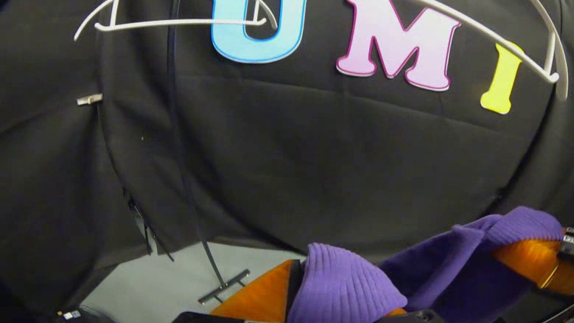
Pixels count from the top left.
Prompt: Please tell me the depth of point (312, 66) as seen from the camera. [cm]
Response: 58.5 cm

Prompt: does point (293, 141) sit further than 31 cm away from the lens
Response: Yes

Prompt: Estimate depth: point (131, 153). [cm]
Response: 84.0 cm

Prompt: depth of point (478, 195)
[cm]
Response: 66.0 cm

